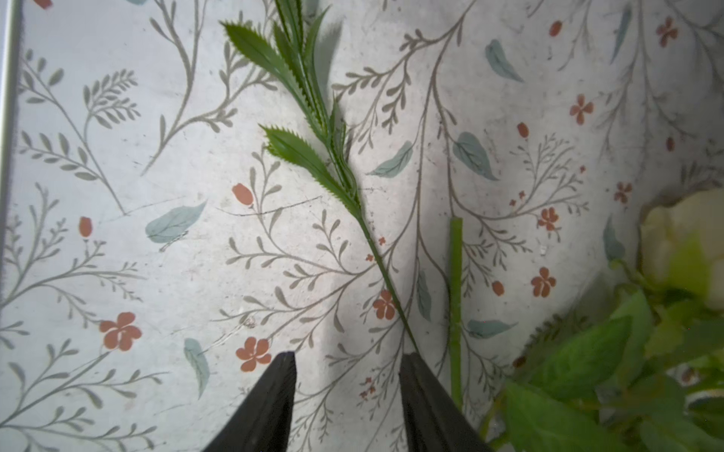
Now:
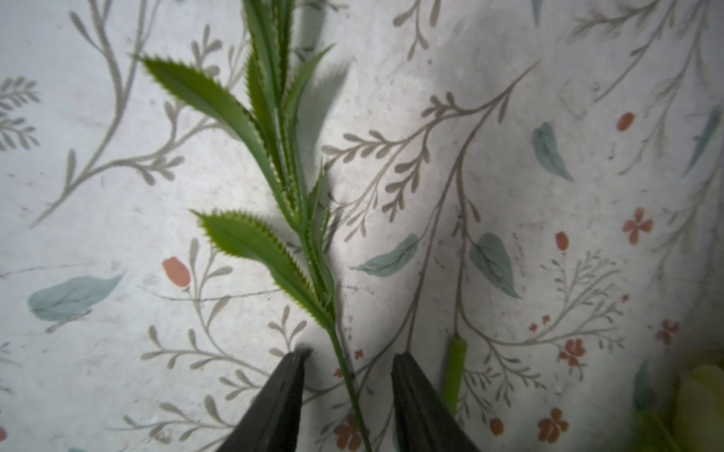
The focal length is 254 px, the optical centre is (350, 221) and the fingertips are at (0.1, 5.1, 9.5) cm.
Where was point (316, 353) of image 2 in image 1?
[351, 244]
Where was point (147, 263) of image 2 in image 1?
[222, 191]
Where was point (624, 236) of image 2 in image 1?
[572, 119]
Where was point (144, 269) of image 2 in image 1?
[220, 195]
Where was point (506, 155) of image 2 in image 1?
[468, 69]
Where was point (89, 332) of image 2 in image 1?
[188, 248]
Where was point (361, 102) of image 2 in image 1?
[354, 48]
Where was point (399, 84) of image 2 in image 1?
[380, 29]
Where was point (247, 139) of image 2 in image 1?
[284, 77]
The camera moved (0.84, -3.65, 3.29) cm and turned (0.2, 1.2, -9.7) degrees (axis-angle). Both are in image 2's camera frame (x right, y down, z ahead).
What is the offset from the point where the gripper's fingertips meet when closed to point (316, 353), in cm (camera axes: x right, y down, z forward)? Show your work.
Same point in image 1: (351, 244)
Lens distortion: small
With the camera's turn undone = (351, 244) rotated by (-0.2, -1.2, 9.7) degrees = (342, 244)
Disparity in y = 244 - 353 = -109 px
Pixels from centre = 244 - 221 = 23 px
Depth = (focal length × move down - pixels from centre × move ahead) / disparity = (254 × (-3.65) - 23 × 3.29) / (-109) = (-927.1 - 75.67) / (-109) = -1002.77 / (-109) = 9.2 cm
Right of the camera ≈ -1.2 cm
Down from the camera ≈ 4.5 cm
Offset = (right, down, depth) - fingertips = (-1.2, 4.5, 9.2) - (0.1, 5.1, 9.5) = (-1.3, -0.6, -0.3) cm
Between the fingers? yes
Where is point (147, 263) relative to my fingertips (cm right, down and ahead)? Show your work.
Same point in image 1: (222, 191)
Lens distortion: small
With the camera's turn undone = (222, 191) rotated by (-0.2, -1.2, 9.7) degrees = (222, 170)
Disparity in y = 170 - 263 = -93 px
Pixels from centre = 170 - 221 = -51 px
Depth = (focal length × move down - pixels from centre × move ahead) / disparity = (254 × (-3.65) - (-51) × 3.29) / (-93) = (-927.1 - (-167.79)) / (-93) = -759.31 / (-93) = 8.2 cm
Right of the camera = (x - centre x) × depth / focal length = (147 - 350) × 8.2 / 254 = -6.6 cm
Down from the camera = (y - centre y) × depth / focal length = (263 - 221) × 8.2 / 254 = 1.4 cm
Offset = (right, down, depth) - fingertips = (-6.6, 1.4, 8.2) - (0.1, 5.1, 9.5) = (-6.7, -3.7, -1.3) cm
Between the fingers? no
